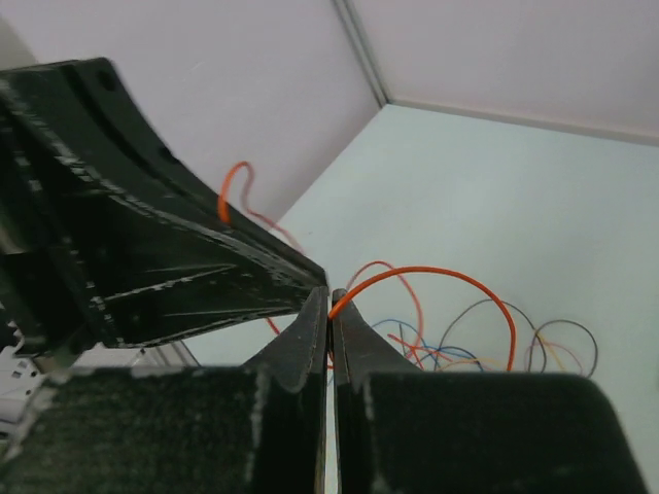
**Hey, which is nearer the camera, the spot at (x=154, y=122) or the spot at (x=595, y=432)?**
It's the spot at (x=595, y=432).

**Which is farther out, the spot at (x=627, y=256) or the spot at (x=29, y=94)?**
Looks like the spot at (x=627, y=256).

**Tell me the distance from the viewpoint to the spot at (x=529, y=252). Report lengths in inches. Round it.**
It's about 23 inches away.

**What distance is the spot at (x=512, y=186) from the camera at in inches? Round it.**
Close to 26 inches.

